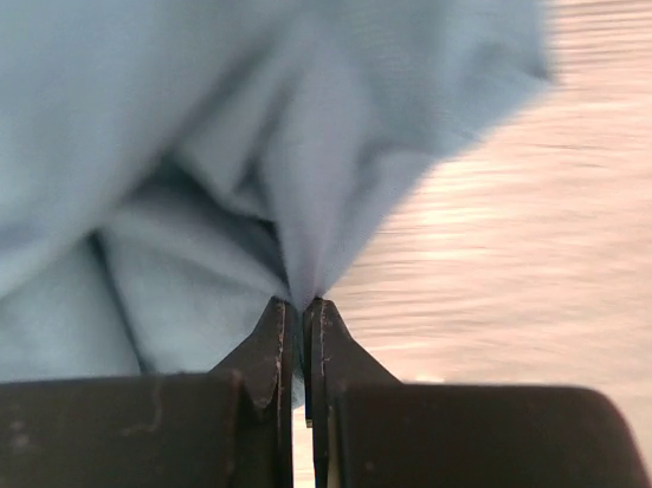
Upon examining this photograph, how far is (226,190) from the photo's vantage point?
157mm

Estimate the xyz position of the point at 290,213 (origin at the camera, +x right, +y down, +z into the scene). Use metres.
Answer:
(-0.012, -0.010, 0.159)

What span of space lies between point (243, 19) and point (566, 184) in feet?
0.403

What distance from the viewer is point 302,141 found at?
0.498 feet

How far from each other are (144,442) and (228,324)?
14.8cm

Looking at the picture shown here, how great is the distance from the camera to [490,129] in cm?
16.0

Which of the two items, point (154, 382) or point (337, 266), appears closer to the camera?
point (154, 382)

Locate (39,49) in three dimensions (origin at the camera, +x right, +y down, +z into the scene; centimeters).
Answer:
(-8.7, -5.9, 13.9)

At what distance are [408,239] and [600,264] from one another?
78 millimetres

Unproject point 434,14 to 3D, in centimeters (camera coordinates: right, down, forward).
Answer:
(3.3, -6.9, 14.1)

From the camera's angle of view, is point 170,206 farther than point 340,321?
Yes

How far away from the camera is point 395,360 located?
0.186 m

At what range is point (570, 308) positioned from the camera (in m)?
0.186

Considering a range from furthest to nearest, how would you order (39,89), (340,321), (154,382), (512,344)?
(512,344) → (39,89) → (340,321) → (154,382)

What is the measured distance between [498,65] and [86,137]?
13.4cm

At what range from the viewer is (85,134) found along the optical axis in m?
0.146

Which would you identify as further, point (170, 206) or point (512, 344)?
point (512, 344)

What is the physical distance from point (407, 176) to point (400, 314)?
0.054 metres

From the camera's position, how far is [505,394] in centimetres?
3.4

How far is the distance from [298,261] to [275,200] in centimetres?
2.3

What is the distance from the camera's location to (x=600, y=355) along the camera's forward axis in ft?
0.640

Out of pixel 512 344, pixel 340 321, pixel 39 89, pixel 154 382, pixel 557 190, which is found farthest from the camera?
pixel 512 344

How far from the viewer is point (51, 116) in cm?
14.6
